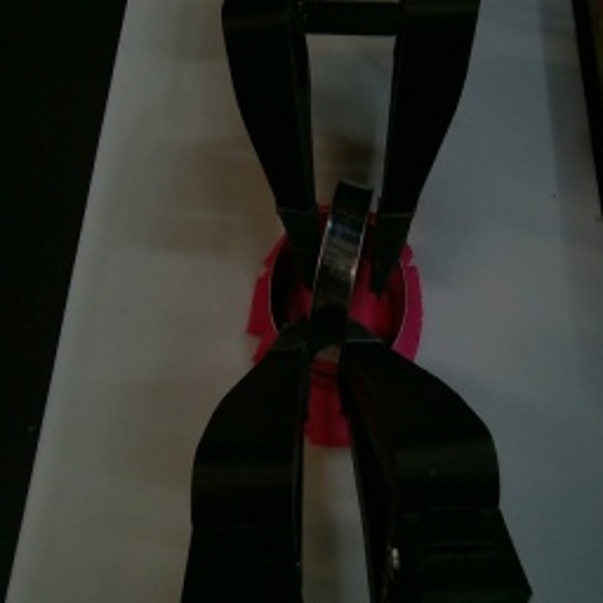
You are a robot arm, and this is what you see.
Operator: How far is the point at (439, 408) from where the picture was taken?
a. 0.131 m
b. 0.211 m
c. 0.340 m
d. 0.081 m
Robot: d
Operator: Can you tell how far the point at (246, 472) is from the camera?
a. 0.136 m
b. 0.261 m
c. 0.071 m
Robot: c
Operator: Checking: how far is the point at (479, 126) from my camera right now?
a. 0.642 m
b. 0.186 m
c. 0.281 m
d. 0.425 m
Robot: b
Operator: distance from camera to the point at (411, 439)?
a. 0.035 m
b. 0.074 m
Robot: b
